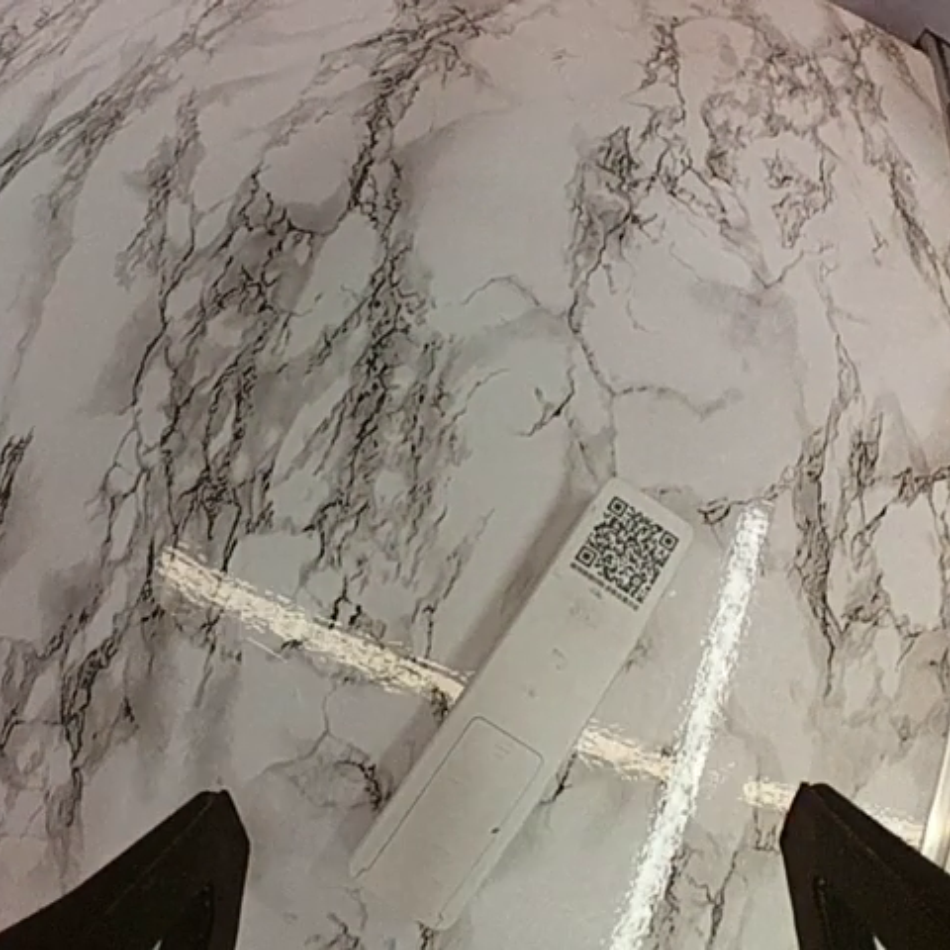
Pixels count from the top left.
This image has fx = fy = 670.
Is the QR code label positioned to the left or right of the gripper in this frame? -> Right, I think.
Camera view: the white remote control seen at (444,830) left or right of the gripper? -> Left for the white remote control.
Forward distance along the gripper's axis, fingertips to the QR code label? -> 11.5 centimeters more.
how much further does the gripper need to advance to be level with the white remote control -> The white remote control is 5.4 centimeters ahead.
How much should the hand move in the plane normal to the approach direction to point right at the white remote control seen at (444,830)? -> Move the gripper 1.9 centimeters to the left and 7.1 centimeters down.
